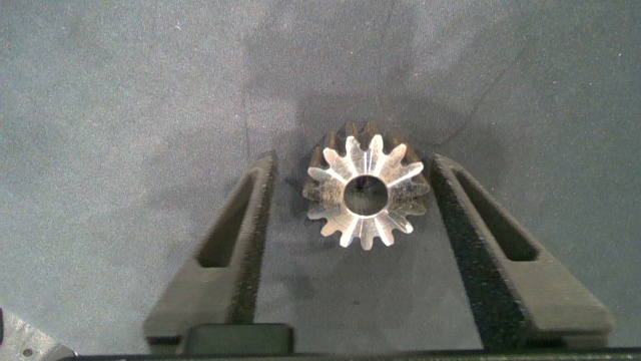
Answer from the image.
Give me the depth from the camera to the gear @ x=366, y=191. 11.7 centimeters from the camera.
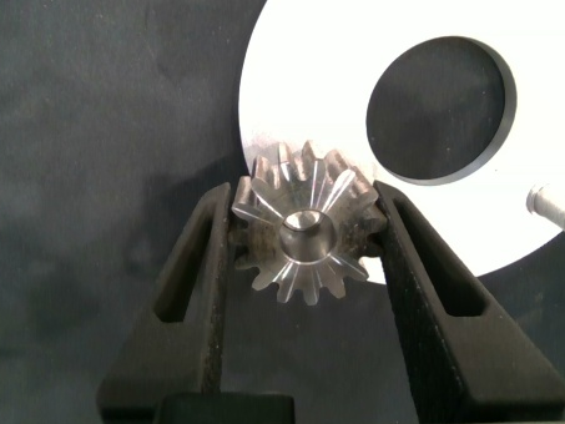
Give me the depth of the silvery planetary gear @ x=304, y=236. 11.1 centimeters from the camera.
